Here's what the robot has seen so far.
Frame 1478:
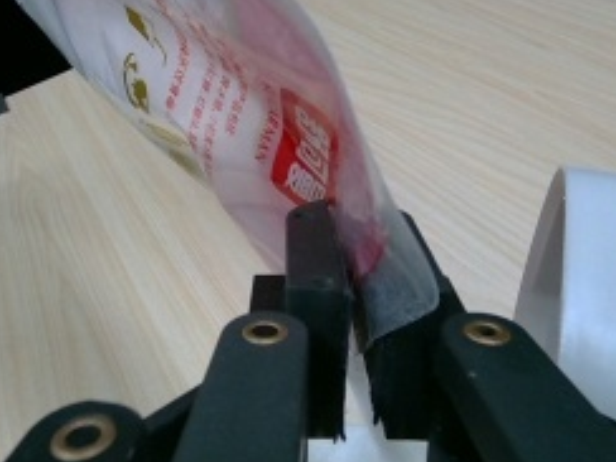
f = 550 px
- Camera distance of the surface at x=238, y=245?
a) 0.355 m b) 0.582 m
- a)
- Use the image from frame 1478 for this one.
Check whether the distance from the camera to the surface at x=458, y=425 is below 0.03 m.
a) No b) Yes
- a)
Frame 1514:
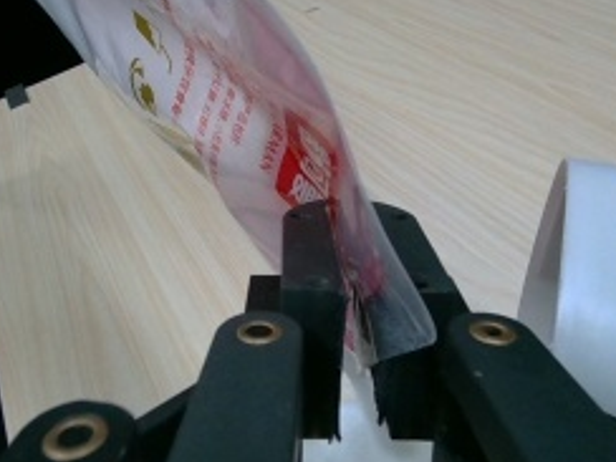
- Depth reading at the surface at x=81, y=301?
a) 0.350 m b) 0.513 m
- a)
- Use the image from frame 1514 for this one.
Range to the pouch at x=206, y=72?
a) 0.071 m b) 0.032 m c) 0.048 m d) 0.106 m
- d)
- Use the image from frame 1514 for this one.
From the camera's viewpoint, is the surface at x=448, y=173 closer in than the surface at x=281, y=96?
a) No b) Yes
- a)
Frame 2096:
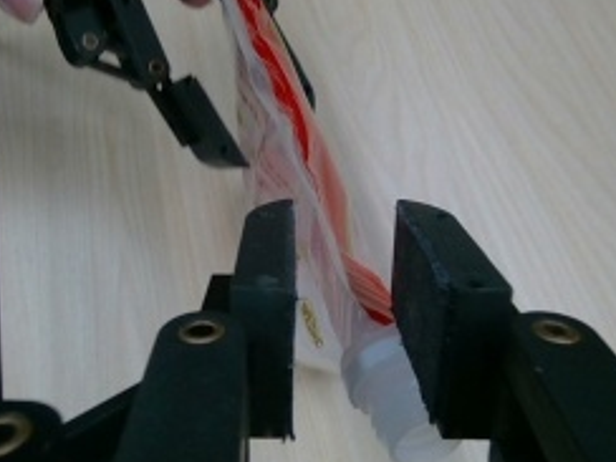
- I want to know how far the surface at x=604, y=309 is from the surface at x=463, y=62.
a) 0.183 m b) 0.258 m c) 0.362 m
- a)
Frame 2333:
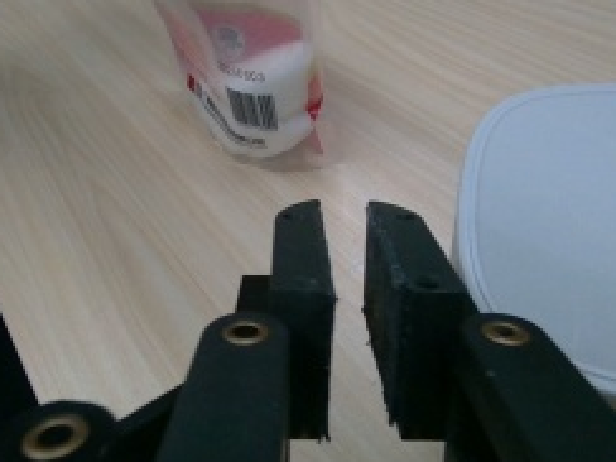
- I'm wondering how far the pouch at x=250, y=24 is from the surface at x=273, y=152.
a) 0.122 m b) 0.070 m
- b)
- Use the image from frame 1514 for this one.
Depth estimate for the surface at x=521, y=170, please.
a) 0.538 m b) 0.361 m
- b)
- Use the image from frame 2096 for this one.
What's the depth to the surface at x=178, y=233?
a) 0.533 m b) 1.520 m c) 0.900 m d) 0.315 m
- d)
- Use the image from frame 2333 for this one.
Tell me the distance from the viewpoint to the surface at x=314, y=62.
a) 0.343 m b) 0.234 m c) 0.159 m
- b)
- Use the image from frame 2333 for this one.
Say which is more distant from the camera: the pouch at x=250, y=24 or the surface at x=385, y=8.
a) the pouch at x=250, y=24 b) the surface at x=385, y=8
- b)
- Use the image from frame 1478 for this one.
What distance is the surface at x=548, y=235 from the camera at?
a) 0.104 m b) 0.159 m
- a)
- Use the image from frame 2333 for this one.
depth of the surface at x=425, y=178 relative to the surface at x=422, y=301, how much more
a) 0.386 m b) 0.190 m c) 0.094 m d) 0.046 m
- b)
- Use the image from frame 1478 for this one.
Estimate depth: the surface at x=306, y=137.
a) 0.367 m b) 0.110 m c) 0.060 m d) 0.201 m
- b)
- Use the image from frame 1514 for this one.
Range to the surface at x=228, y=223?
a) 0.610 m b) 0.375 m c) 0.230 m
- b)
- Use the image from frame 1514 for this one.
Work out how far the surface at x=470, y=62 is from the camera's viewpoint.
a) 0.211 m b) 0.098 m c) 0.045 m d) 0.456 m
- d)
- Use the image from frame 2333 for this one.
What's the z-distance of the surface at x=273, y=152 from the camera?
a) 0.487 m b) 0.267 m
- b)
